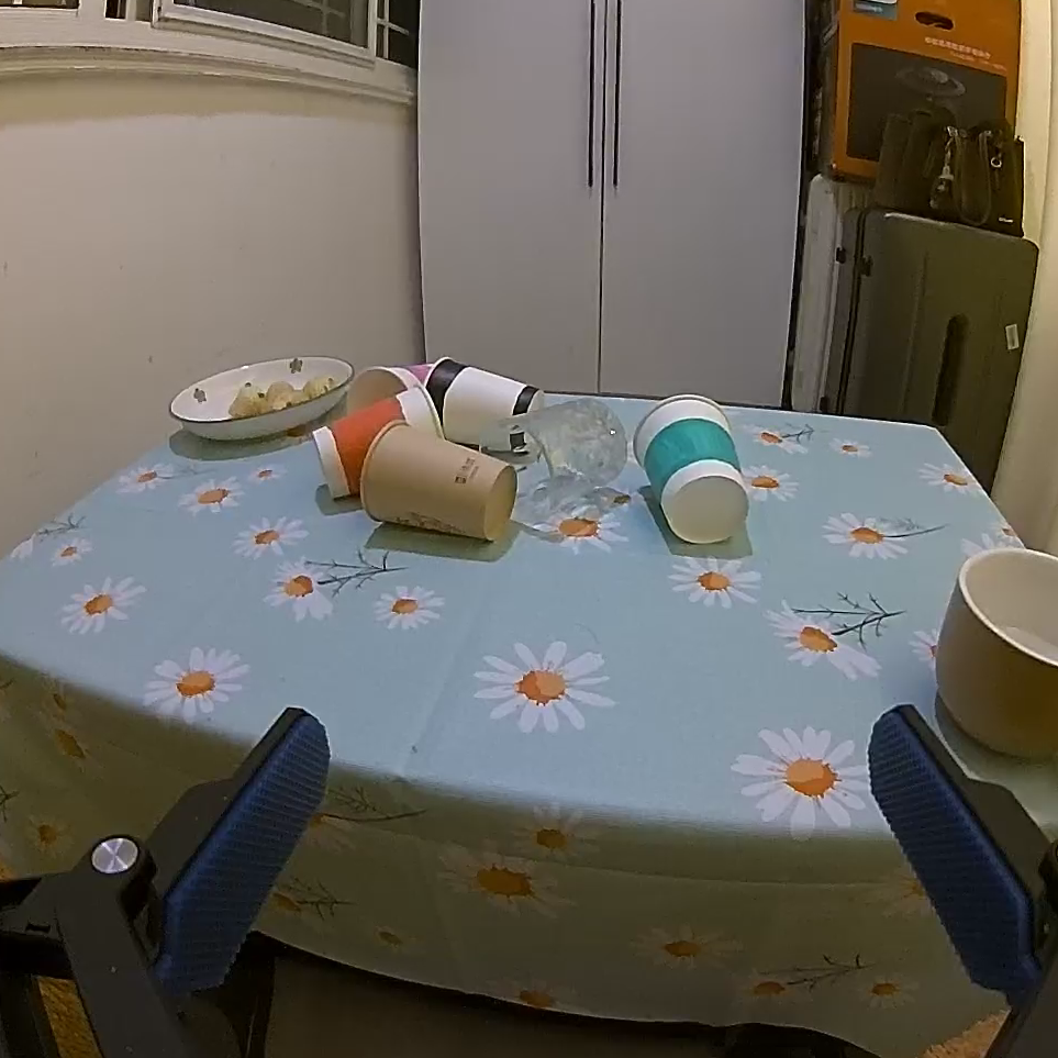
To crop the plain brown cup at 1008,676 out of this picture while leaving the teal-sleeved cup at 685,443 in, which edge, right or left, should the crop come from? Return JSON.
=> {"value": "right"}
To decrease the gap between the teal-sleeved cup at 685,443 and the plain brown cup at 1008,676 by moving only the teal-sleeved cup at 685,443, do I sweep it right or left in the image? Return JSON.
=> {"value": "right"}
If the image were displayed upside down on a monitor, which of the plain brown cup at 1008,676 or the teal-sleeved cup at 685,443 would a viewer see further up the screen? Return JSON.
=> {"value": "the plain brown cup"}
Is the claim 'the plain brown cup at 1008,676 is nearer the camera than the teal-sleeved cup at 685,443' false? Return JSON.
=> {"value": "no"}
